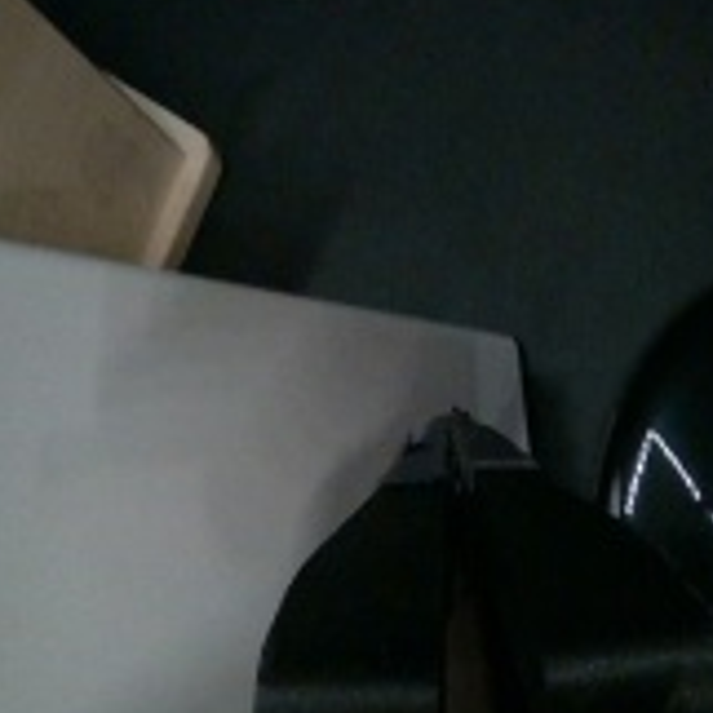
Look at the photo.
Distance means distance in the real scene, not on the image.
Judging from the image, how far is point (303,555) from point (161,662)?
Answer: 2.8 cm
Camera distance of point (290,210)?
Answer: 23.5 cm
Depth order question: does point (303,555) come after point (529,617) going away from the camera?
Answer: Yes
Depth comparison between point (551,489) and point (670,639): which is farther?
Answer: Point (551,489)
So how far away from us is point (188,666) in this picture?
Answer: 10.7 cm
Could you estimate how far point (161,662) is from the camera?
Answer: 10.5 cm
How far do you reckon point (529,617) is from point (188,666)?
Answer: 5.5 cm
